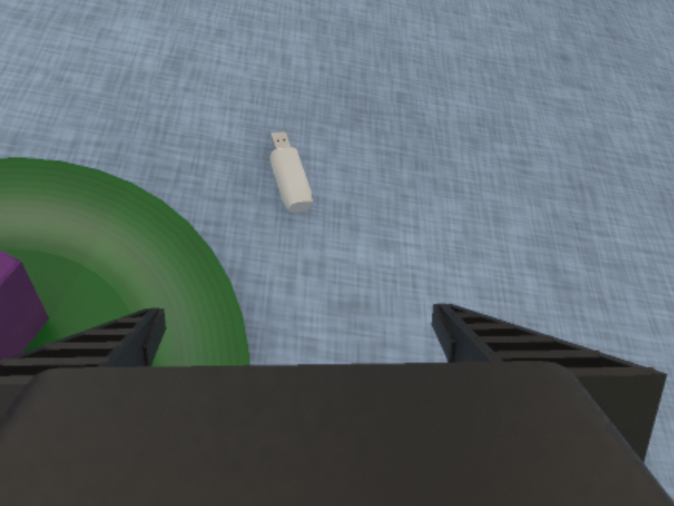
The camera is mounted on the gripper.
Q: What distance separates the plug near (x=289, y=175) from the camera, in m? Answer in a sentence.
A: It's about 0.264 m away.
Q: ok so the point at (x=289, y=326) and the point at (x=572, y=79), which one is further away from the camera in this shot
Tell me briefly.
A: the point at (x=572, y=79)
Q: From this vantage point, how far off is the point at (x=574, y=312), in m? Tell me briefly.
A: Roughly 0.287 m from the viewpoint.
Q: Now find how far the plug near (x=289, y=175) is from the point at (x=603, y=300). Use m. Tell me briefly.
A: About 0.179 m, straight-line.
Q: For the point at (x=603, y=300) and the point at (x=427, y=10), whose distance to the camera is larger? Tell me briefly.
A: The point at (x=427, y=10).
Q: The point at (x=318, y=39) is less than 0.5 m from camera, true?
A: Yes.
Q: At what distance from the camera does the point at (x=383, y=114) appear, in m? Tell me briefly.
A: About 0.319 m from the camera.
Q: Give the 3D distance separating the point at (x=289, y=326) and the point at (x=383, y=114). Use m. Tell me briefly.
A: Just about 0.149 m.
